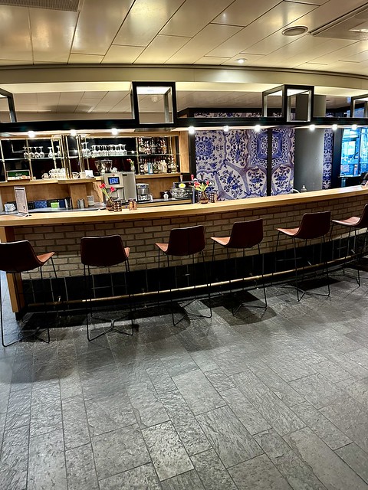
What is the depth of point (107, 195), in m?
4.22
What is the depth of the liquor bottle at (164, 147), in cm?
828.1
